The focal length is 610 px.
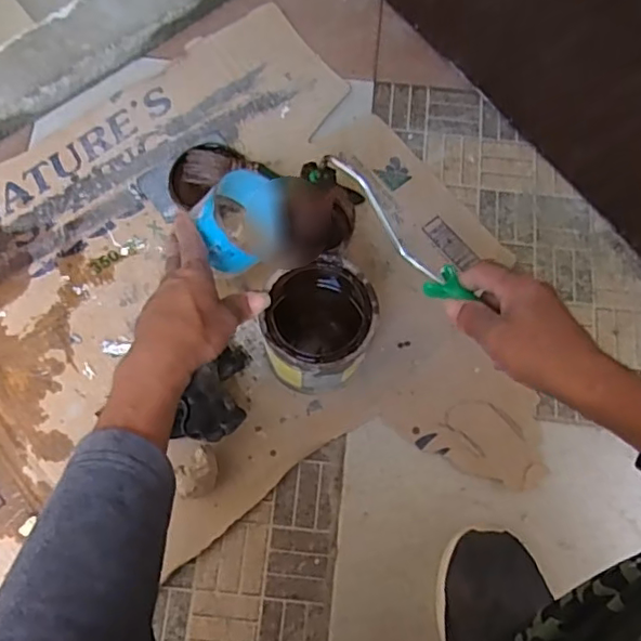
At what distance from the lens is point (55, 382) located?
0.641 m

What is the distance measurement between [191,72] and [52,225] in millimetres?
254

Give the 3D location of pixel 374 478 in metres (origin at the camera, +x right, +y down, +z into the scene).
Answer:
(0.055, 0.163, 0.628)

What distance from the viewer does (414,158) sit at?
2.416 ft

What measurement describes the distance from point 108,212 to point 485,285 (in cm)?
45.1

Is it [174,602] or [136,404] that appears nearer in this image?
[136,404]

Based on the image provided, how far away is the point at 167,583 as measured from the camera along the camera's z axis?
1.949 ft

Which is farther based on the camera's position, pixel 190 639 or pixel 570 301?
pixel 570 301

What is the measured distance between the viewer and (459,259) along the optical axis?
695mm

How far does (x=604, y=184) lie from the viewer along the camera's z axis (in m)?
0.671

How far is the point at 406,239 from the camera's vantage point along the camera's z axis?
0.702m

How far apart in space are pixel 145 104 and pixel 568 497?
658 millimetres

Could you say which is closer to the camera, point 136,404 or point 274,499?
point 136,404

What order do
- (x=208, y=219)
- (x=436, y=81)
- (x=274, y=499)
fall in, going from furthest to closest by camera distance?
1. (x=436, y=81)
2. (x=274, y=499)
3. (x=208, y=219)

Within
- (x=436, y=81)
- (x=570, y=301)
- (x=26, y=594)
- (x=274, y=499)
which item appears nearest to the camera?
(x=26, y=594)

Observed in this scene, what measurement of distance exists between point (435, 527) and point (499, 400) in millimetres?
149

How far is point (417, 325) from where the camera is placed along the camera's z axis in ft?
2.192

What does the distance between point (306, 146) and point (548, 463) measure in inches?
17.76

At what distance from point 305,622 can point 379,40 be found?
0.690 metres

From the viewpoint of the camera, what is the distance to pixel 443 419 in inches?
25.38

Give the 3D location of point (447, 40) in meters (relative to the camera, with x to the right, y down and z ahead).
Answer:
(0.157, -0.344, 0.749)

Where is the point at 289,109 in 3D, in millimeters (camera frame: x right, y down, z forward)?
(-38, -260, 750)

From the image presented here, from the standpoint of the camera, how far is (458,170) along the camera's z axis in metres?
0.736
